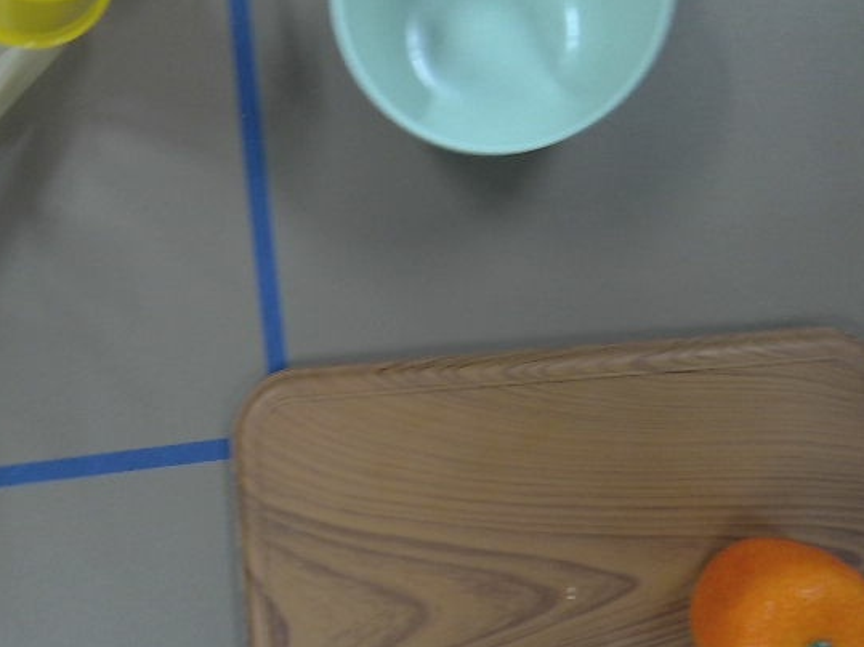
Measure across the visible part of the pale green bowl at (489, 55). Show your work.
Actual size ≈ 12.3 cm
Edge pixels: (343, 56), (656, 56)
Size in pixels = 656 − 343 = 313 px
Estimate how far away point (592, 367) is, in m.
0.34
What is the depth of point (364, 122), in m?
0.35
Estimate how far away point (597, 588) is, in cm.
33.7
